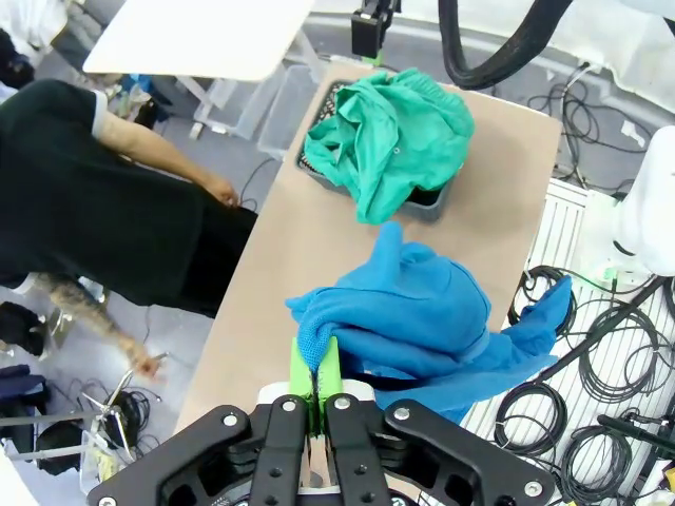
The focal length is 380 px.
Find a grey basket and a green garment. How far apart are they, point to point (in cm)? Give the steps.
Grey basket: pixel (423, 206), depth ≈ 65.3 cm
Green garment: pixel (397, 136), depth ≈ 57.8 cm
Gap in the image plane ≈ 11.6 cm
Depth gap = 65.3 - 57.8 = 7.5 cm
Straight-line distance = sqrt(gap in the image plane^2 + depth gap^2) = sqrt(11.6^2 + 7.5^2) = 13.8 cm
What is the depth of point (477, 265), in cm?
72.6
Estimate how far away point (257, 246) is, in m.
0.88
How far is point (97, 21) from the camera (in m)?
2.29
